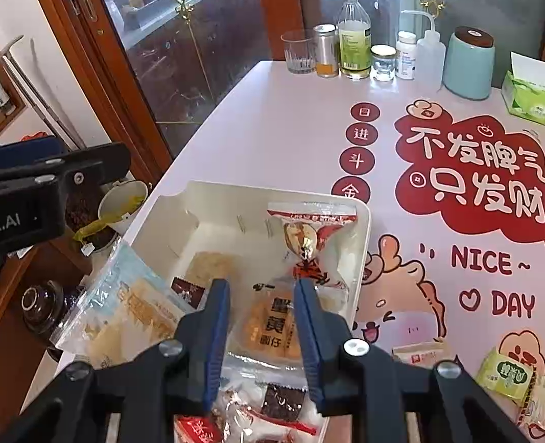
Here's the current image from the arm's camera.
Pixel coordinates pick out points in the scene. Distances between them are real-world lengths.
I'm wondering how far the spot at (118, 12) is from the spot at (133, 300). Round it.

About 94 cm.

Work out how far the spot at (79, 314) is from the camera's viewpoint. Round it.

About 25 cm.

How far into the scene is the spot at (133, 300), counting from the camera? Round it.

About 26 cm.

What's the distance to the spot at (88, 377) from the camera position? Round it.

About 6 cm.

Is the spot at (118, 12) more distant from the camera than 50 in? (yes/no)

No.

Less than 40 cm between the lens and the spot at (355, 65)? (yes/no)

No.

